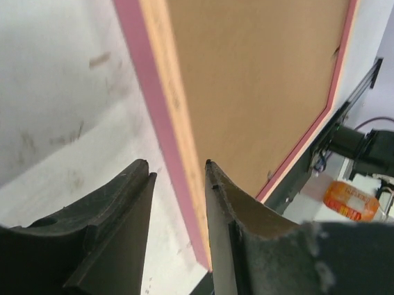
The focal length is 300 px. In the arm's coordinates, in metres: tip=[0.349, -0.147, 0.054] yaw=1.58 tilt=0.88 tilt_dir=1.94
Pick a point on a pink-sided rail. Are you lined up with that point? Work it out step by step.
Pink-sided rail: pixel (152, 52)
Where the gripper would land if it went straight down: (115, 128)
Offset right in the image ~ 0.018 m
Offset up in the image ~ 0.045 m
Image right, in the arm's axes = (cos(yaw), sin(yaw)) = (cos(1.58), sin(1.58)) = (-0.009, 1.000)
Image up, in the arm's axes = (-sin(yaw), cos(yaw)) = (-1.000, -0.009)
Move = offset right * image right + offset up * image up = 0.018 * (-0.009, 1.000) + 0.045 * (-1.000, -0.009) = (-0.045, 0.018) m
Goal = tip + move = (0.349, -0.147) + (-0.045, 0.018) = (0.304, -0.129) m
Distance to move = sqrt((-0.045)**2 + 0.018**2) = 0.048 m
Lined up (within 0.02 m)? 0.048 >= 0.02, so no
